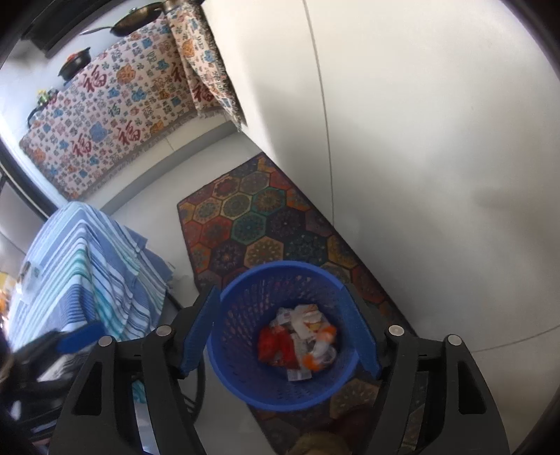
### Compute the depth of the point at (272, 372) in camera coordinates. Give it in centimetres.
43cm

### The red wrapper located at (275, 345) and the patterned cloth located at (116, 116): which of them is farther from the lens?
The patterned cloth

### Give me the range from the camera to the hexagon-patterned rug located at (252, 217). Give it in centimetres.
76cm

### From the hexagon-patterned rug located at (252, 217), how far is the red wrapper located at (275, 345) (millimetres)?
448mm

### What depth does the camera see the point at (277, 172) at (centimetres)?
87cm

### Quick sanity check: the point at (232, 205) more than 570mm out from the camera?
Yep

